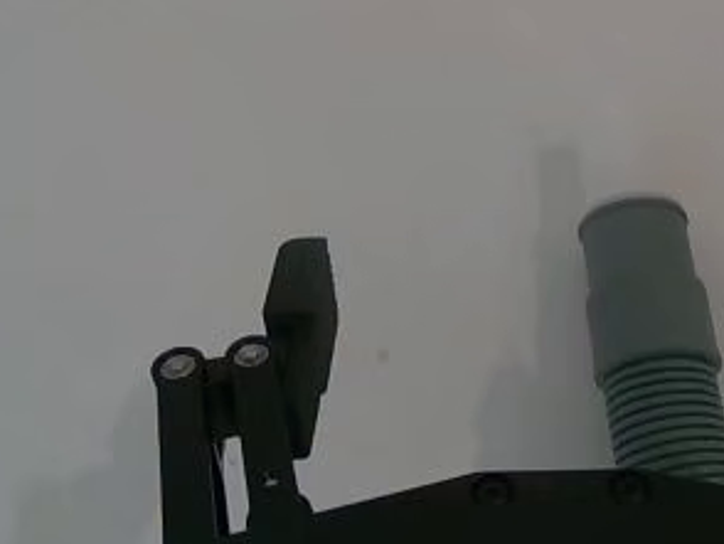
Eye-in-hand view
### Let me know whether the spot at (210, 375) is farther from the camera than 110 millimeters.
yes

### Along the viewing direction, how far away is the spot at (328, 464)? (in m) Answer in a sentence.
The camera sees the spot at (328, 464) at a depth of 0.232 meters.

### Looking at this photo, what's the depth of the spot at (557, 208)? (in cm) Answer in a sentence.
The spot at (557, 208) has a depth from the camera of 25.2 centimeters.

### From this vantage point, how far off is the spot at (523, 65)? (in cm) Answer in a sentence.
The camera sees the spot at (523, 65) at a depth of 27.4 centimeters.

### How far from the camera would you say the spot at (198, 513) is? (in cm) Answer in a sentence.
Seen from the camera, the spot at (198, 513) lies at a depth of 13.4 centimeters.

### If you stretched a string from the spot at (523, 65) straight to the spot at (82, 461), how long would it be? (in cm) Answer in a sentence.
A straight line from the spot at (523, 65) to the spot at (82, 461) would be 15.5 centimeters long.

